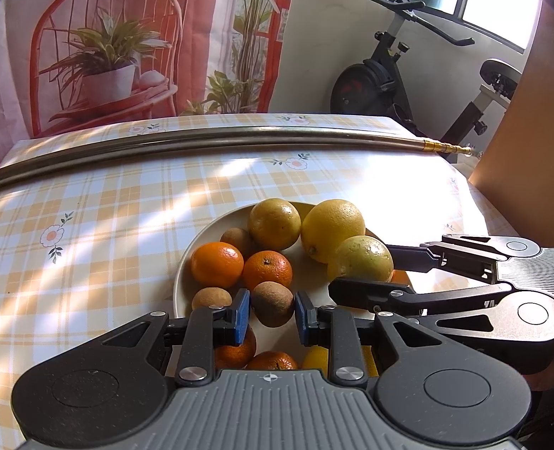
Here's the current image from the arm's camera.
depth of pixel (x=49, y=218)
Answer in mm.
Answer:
217
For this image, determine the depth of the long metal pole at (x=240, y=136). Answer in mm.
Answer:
356
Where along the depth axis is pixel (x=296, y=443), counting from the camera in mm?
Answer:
37
